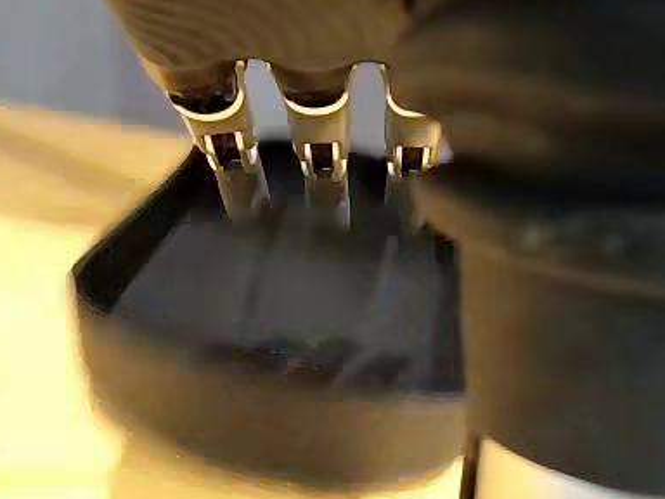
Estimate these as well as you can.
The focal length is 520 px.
Please report the distance between the lens and point x=511, y=439. Answer in mm.
=> Maybe 59 mm.
Tell me how far into the scene point x=255, y=356 sits, measured from the camera. Answer in mm.
=> Estimated at 178 mm.
Compare point x=324, y=56 with point x=432, y=99: which one is closer to the camera?
=> Going with point x=432, y=99.
What's the distance to point x=461, y=73 from the camera position in mm?
=> I'd say 56 mm.
